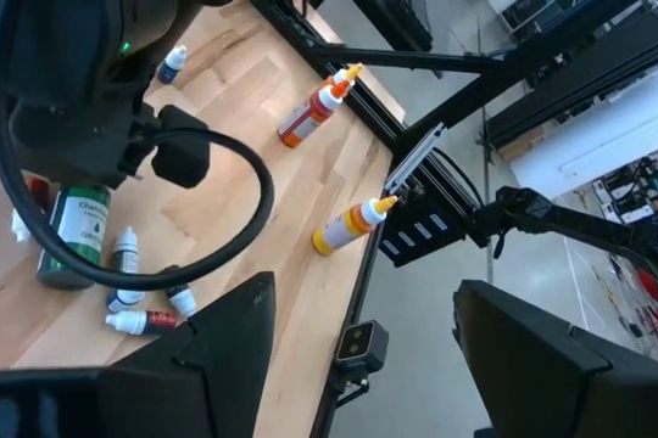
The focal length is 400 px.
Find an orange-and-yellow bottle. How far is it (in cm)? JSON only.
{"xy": [356, 223], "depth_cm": 43.9}
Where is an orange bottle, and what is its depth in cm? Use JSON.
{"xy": [318, 108], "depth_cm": 47.8}
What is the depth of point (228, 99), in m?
0.485
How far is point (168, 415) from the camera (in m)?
0.047
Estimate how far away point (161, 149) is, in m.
0.267
